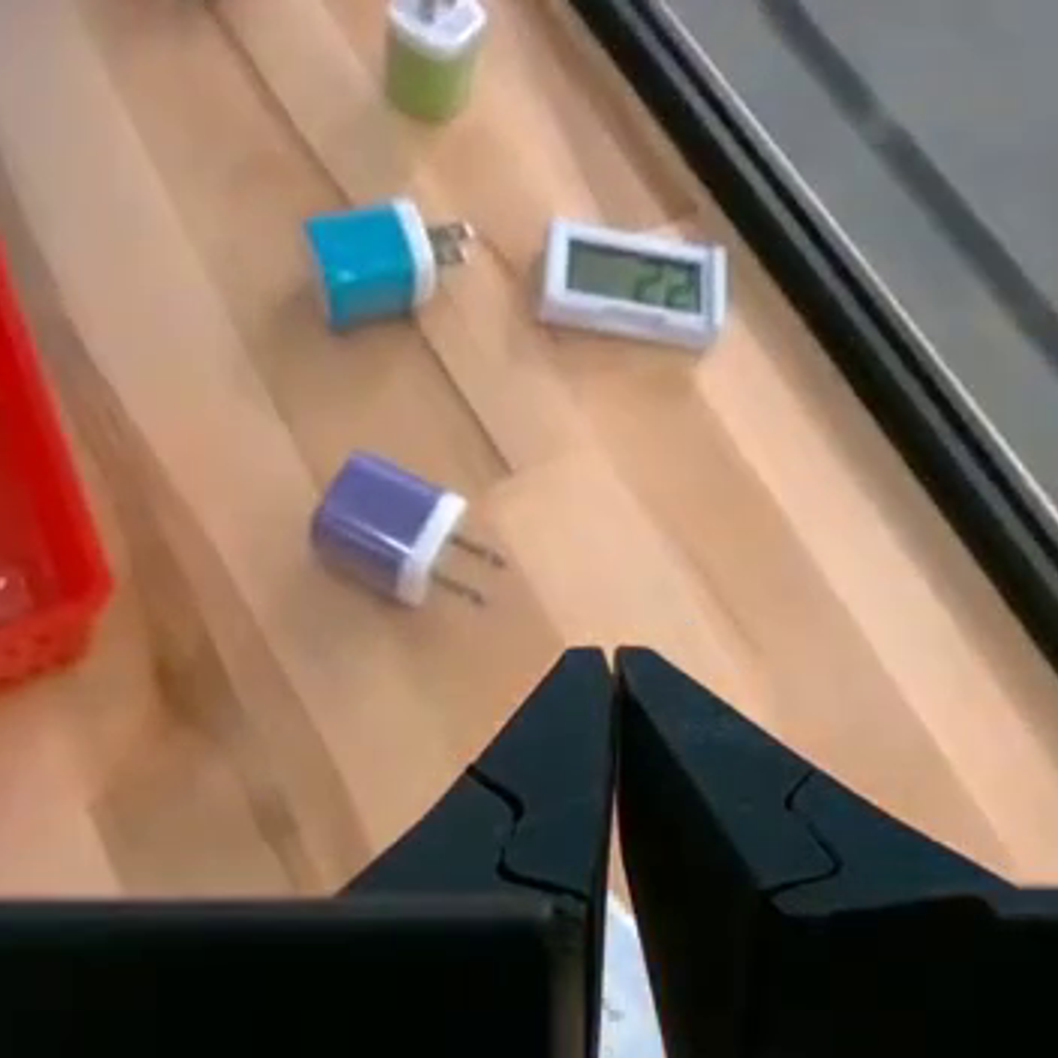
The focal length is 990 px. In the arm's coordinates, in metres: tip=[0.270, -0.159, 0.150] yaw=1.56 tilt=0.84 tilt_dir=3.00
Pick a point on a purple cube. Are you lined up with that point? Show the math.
Purple cube: pixel (383, 533)
Going straight down, the gripper lands at: (484, 887)
Gap right in the picture ≈ -0.032 m
Gap up in the picture ≈ 0.086 m
Picture right, in the arm's axes = (cos(yaw), sin(yaw)) = (cos(1.56), sin(1.56)) = (0.011, 1.000)
Picture up, in the arm's axes = (-sin(yaw), cos(yaw)) = (-1.000, 0.011)
Move = gap right × picture right + gap up × picture up = -0.032 × (0.011, 1.000) + 0.086 × (-1.000, 0.011) = (-0.086, -0.031) m
New position = tip + move = (0.270, -0.159) + (-0.086, -0.031) = (0.184, -0.190) m
Length of the move = √((-0.086)² + (-0.031)²) = 0.091 m
Lined up (within 0.02 m)? 0.091 ≥ 0.02, so no
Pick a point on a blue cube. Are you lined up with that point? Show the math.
Blue cube: pixel (368, 262)
Going straight down, the gripper lands at: (484, 887)
Gap right in the picture ≈ -0.044 m
Gap up in the picture ≈ 0.175 m
Picture right, in the arm's axes = (cos(yaw), sin(yaw)) = (cos(1.56), sin(1.56)) = (0.011, 1.000)
Picture up, in the arm's axes = (-sin(yaw), cos(yaw)) = (-1.000, 0.011)
Move = gap right × picture right + gap up × picture up = -0.044 × (0.011, 1.000) + 0.175 × (-1.000, 0.011) = (-0.175, -0.042) m
New position = tip + move = (0.270, -0.159) + (-0.175, -0.042) = (0.095, -0.201) m
Length of the move = √((-0.175)² + (-0.042)²) = 0.180 m
Lined up (within 0.02 m)? 0.180 ≥ 0.02, so no
